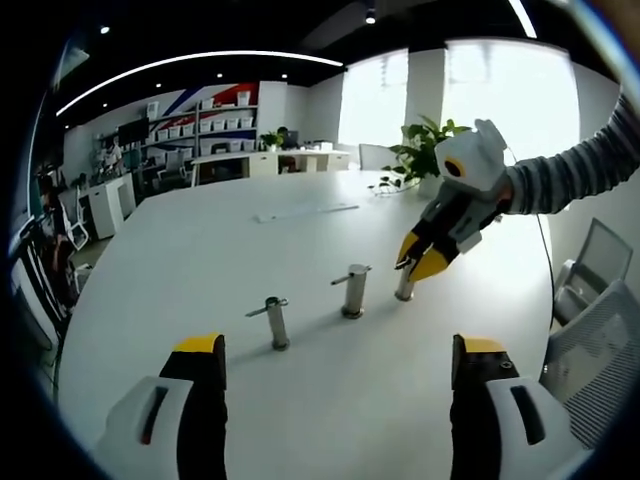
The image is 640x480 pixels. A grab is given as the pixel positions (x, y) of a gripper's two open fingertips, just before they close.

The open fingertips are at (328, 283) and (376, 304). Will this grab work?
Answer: Yes

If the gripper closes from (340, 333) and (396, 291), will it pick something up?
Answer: No

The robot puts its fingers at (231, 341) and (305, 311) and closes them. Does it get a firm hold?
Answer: Yes

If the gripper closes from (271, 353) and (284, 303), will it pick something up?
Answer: Yes

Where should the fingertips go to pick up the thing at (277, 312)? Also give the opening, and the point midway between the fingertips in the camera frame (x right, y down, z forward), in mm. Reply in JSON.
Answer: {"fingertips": [[242, 324], [300, 329]], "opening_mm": 55, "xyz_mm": [-58, 75, 177]}

